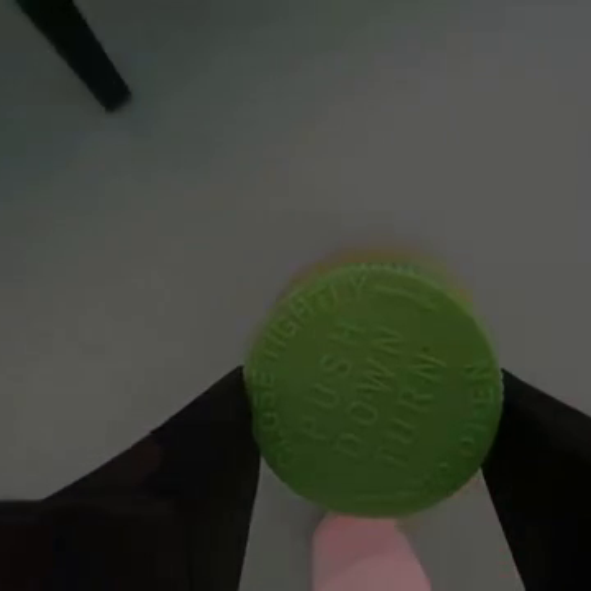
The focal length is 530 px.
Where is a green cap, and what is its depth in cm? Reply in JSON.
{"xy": [371, 370], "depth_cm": 8.8}
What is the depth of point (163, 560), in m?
0.056
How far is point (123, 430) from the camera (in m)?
0.175
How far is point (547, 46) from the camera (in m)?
0.190
